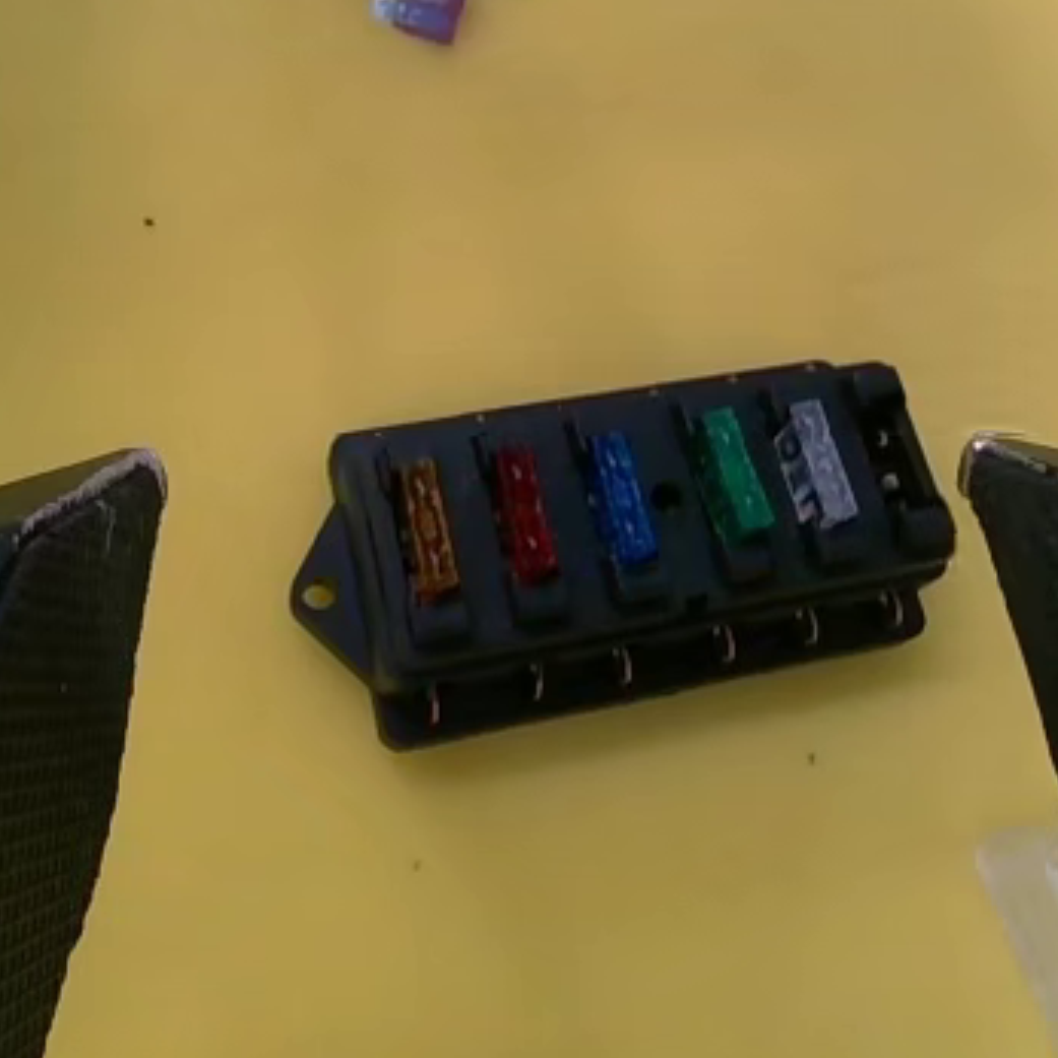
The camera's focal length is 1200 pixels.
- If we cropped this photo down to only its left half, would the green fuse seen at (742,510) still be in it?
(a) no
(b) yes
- (a) no
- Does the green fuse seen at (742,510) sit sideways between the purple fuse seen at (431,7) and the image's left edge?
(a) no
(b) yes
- (a) no
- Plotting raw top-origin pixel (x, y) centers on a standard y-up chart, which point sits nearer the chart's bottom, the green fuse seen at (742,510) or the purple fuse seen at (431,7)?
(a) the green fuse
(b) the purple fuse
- (b) the purple fuse
